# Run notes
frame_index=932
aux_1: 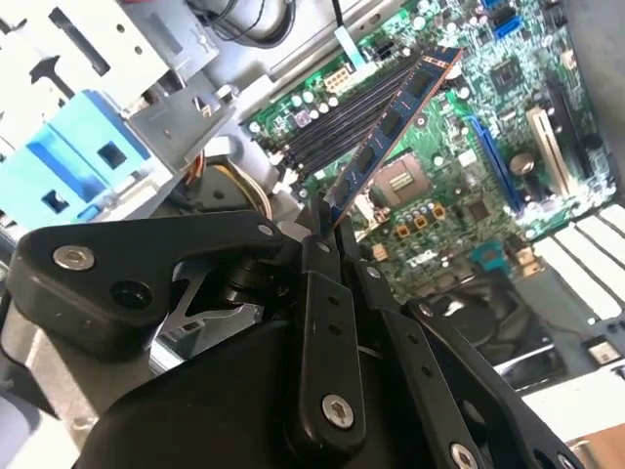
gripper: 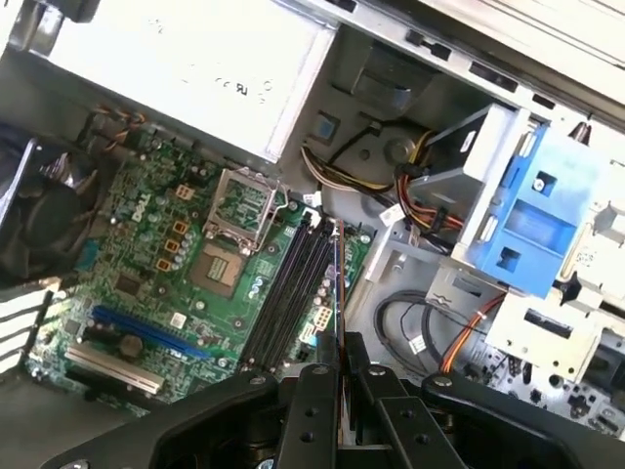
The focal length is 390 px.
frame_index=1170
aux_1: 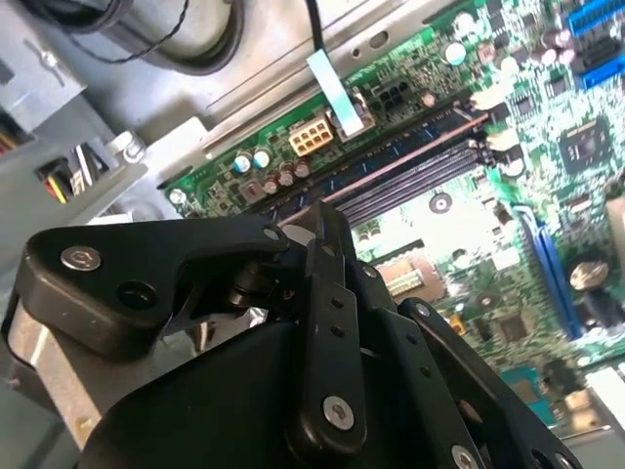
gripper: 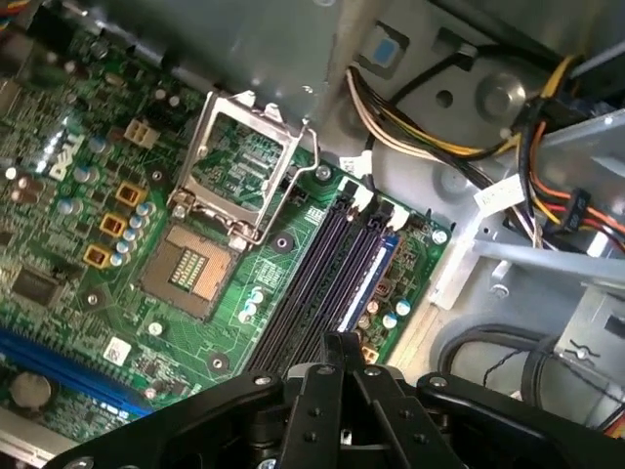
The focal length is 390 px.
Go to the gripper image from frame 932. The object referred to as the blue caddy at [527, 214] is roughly 8.2 centimetres long.
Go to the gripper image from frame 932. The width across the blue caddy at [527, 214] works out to 4.6 centimetres.
